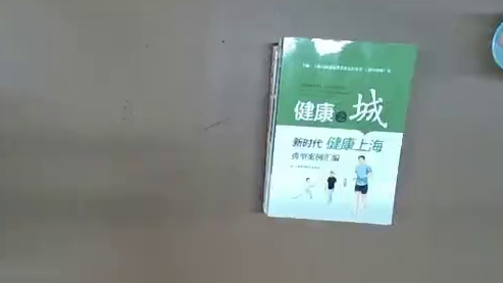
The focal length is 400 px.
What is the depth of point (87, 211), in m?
0.588
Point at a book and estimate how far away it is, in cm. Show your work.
Pixel: (338, 91)
Opposite edges: (333, 219), (345, 41)
Size in the image = sqrt((345 - 333)**2 + (219 - 41)**2) = 178 px
Actual size ~ 23.8 cm
Depth = focal length * actual size / size in the image = 400 * 23.8 / 178 = 53.5 cm
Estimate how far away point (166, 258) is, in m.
0.601
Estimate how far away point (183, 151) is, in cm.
57.1
